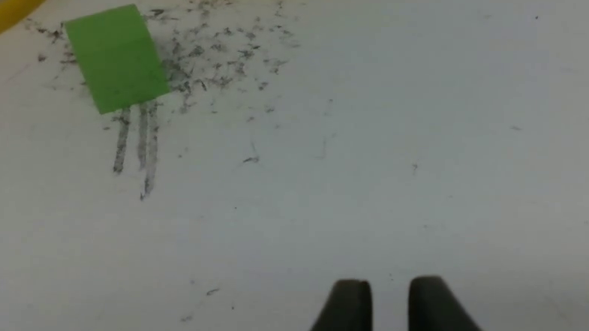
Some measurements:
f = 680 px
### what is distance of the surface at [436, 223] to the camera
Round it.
27 centimeters

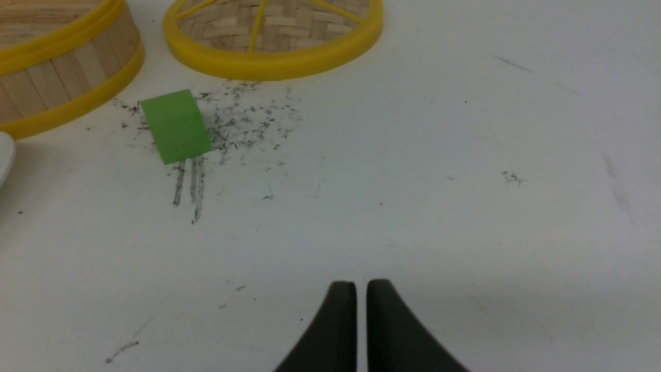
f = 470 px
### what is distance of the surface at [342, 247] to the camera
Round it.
27 centimeters

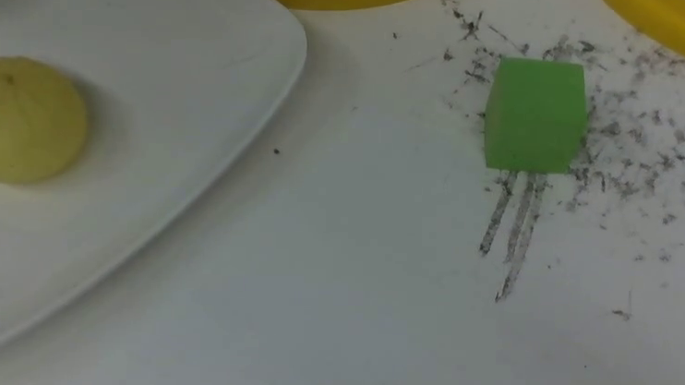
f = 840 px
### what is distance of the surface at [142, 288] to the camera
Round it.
33 centimeters

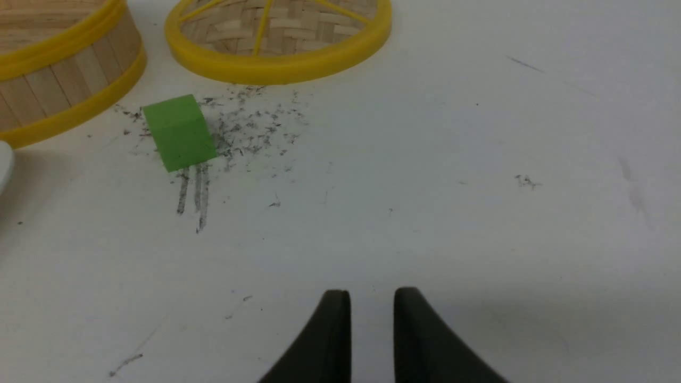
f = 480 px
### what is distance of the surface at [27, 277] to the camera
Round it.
27 centimeters

